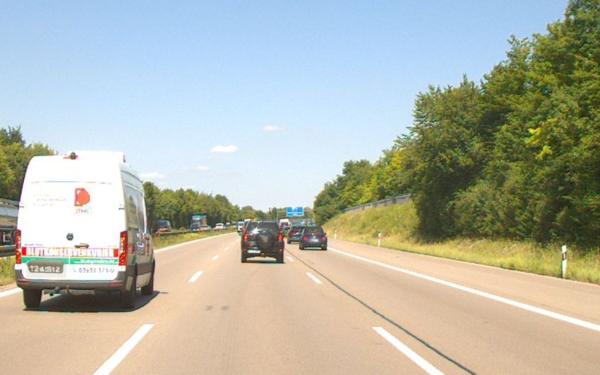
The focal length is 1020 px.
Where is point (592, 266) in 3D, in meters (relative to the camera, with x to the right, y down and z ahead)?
(9.01, 2.33, 31.74)

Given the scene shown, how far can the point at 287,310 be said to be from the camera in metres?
18.3

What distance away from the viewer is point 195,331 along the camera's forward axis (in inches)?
571

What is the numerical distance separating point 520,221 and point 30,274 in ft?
127

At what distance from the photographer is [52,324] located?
15.5 meters

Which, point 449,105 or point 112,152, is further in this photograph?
point 449,105

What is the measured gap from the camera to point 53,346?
41.4 ft

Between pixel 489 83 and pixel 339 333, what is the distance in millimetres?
50595

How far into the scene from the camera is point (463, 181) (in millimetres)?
67244

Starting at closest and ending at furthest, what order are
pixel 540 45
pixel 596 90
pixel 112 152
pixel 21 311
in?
pixel 21 311
pixel 112 152
pixel 596 90
pixel 540 45

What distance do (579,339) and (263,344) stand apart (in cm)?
456

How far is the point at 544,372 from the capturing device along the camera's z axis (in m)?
10.9

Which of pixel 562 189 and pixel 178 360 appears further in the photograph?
pixel 562 189

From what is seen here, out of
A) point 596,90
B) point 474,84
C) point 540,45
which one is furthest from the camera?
point 474,84

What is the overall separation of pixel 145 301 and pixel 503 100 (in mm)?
44765

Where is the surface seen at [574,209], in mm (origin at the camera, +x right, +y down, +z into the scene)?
(11429, 900, 42887)

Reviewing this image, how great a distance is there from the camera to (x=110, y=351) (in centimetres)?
1214

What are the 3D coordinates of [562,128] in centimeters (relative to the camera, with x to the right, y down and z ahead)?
(1093, -234, 4300)

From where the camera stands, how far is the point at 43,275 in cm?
1585

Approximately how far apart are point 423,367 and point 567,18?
45.8 m

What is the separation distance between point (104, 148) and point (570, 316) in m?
8.81

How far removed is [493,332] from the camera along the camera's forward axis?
14.9 m

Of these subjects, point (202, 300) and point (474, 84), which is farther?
point (474, 84)
